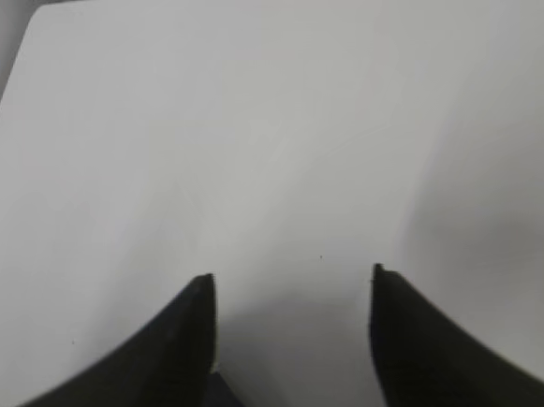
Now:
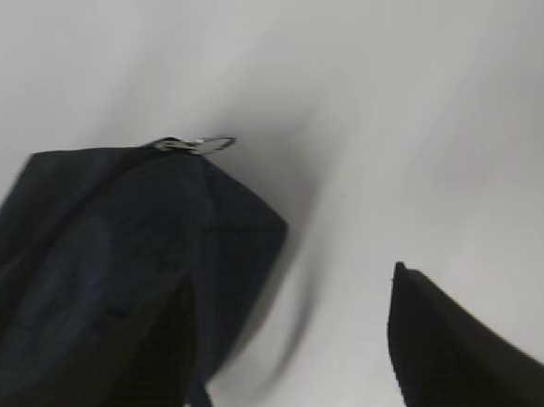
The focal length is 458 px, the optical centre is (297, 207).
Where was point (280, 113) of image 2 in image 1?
[336, 279]
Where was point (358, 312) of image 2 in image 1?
out of view
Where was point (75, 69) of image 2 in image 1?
[117, 237]
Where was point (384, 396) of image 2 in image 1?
out of view
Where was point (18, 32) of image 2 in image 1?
[76, 201]
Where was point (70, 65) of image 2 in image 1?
[113, 232]
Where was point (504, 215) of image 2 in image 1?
out of view
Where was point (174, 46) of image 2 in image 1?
[209, 197]
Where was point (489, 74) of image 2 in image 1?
out of view
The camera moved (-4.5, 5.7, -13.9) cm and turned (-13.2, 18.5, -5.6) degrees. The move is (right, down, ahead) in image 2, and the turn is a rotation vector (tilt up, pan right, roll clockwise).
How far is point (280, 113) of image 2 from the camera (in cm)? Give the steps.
Match in image 1: (336, 279)
Lens distortion: small
Without the rotation = (336, 279) rotated by (13.2, -18.5, 5.6) degrees = (184, 169)
Shift in x = 184 - 280 = -96 px
Pixels from centre = 184 - 297 = -113 px
Depth = (focal length * move right - pixels from centre * move ahead) / shift = (458 * (-4.5) - (-113) * (-13.9)) / (-96) = (-2061 - 1570.7) / (-96) = -3631.7 / (-96) = 37.8 cm
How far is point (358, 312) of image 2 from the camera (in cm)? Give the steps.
Match in image 1: out of view, so can't triangulate
Depth ≈ 34.1 cm
